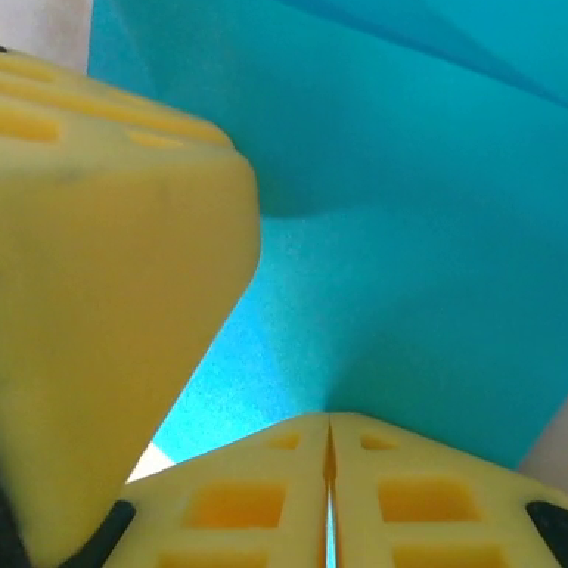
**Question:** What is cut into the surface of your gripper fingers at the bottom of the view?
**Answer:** Rectangular openings or recesses

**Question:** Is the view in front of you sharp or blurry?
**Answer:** Somewhat blurry

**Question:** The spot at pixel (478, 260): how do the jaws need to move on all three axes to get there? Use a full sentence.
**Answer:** From the current fingertip position, the spot at pixel (478, 260) is reached by moving 18 millimetres right, 36 millimetres up and 6 millimetres back.

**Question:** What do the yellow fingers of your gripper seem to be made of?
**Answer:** Molded plastic or rubber

